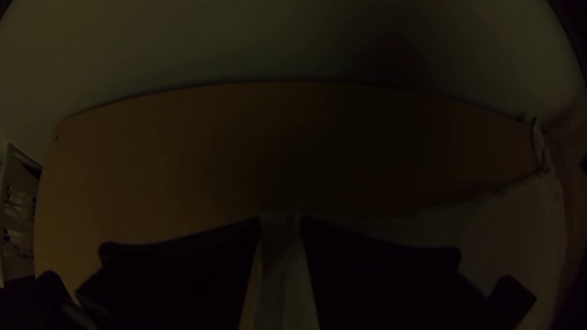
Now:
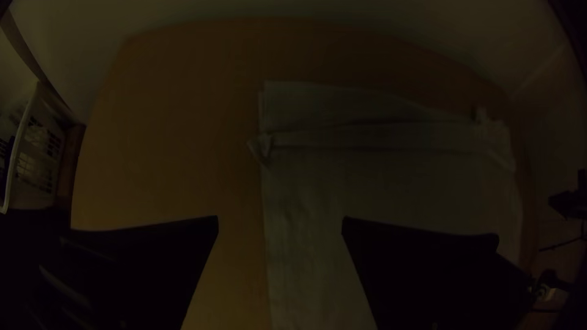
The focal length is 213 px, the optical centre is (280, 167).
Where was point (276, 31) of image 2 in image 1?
[304, 124]
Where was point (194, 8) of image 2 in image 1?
[124, 64]
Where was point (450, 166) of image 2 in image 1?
out of view
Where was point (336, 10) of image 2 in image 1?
[428, 55]
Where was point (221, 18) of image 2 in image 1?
[182, 78]
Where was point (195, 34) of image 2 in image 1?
[127, 132]
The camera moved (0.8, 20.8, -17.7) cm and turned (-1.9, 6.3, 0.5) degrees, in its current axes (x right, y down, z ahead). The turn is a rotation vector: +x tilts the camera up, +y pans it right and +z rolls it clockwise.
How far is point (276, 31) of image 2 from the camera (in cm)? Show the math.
In image 1: (304, 124)
Lens distortion: too large to triangulate
Depth: about 32.0 cm
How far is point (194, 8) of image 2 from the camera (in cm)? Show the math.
In image 1: (124, 64)
Lens distortion: too large to triangulate
Depth: about 29.1 cm
